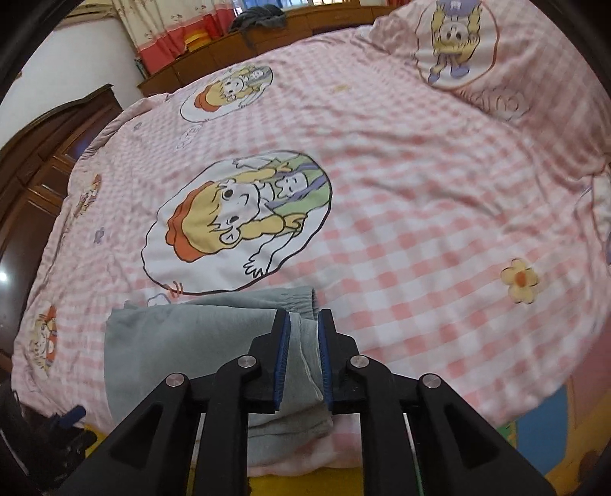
Quick one: point [138, 328] or point [383, 381], which is farther out from the camera? Answer: Point [138, 328]
Distance of point [232, 367] from the lens in inches? Answer: 2.9 inches
distance from camera to point [257, 305] in inches? Answer: 8.1 inches
Estimate the camera's range to point [331, 244]. (in inches) Answer: 9.8 inches
Tell me the distance from the camera to point [439, 338]. (in inches) Answer: 6.7 inches
How much distance separates the camera from point [214, 240] in inches? Answer: 11.9 inches
